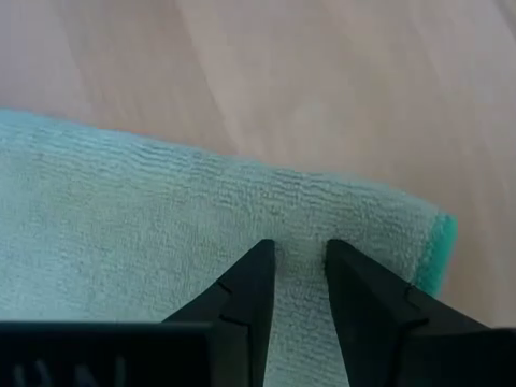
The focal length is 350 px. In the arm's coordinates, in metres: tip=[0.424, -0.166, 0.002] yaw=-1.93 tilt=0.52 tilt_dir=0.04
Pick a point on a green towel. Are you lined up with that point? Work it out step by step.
Green towel: at (90, 221)
Spot straight below the gripper: (304, 257)
Offset right in the image ≈ -0.077 m
Offset up in the image ≈ 0.012 m
Image right, in the arm's axes = (cos(yaw), sin(yaw)) = (cos(-1.93), sin(-1.93)) = (-0.352, -0.936)
Image up, in the arm's axes = (-sin(yaw), cos(yaw)) = (0.936, -0.352)
Move = offset right × image right + offset up × image up = -0.077 × (-0.352, -0.936) + 0.012 × (0.936, -0.352) = (0.038, 0.068) m
New position = tip + move = (0.424, -0.166) + (0.038, 0.068) = (0.462, -0.098) m
Length of the move = √(0.038² + 0.068²) = 0.078 m
Lined up (within 0.02 m)? 0.078 ≥ 0.02, so no
